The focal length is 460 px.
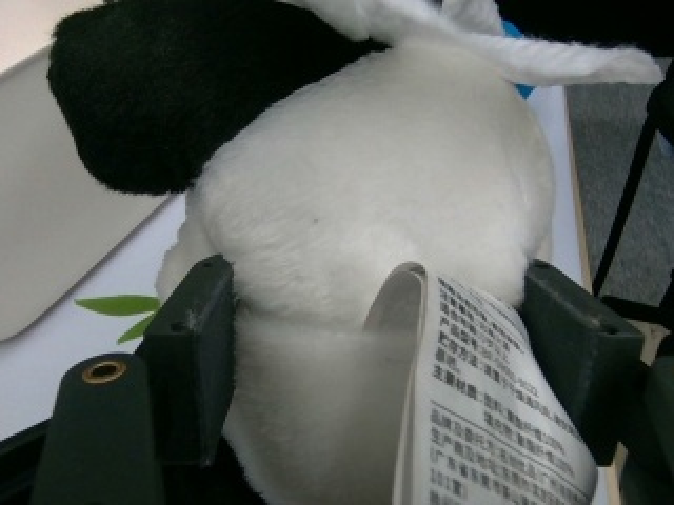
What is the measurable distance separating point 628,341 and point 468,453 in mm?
32

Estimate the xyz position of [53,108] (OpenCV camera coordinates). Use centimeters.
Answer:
(-15.3, -7.8, 24.3)

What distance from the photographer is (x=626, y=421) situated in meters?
0.07

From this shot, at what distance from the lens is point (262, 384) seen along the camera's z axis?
9.2 cm

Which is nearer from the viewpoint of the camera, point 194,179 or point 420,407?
point 420,407

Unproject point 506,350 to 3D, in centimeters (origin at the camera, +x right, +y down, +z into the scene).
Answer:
(2.9, 1.7, 7.8)

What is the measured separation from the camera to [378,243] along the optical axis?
8.9 cm

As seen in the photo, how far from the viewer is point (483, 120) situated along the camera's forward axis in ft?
0.34

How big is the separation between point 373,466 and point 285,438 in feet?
0.06

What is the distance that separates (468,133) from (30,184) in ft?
0.82

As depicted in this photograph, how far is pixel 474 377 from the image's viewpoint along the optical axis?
70 mm

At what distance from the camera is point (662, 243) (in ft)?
3.65

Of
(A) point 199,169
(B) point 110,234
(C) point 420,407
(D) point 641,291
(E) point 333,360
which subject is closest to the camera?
(C) point 420,407

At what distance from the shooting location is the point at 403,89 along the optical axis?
107mm

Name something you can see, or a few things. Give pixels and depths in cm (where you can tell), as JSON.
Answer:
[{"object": "white printed care label", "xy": [479, 400], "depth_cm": 6.9}, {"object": "black plush limb", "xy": [188, 85]}]

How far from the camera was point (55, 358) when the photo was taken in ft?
0.94

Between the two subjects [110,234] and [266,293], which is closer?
[266,293]

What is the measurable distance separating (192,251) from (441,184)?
0.06m
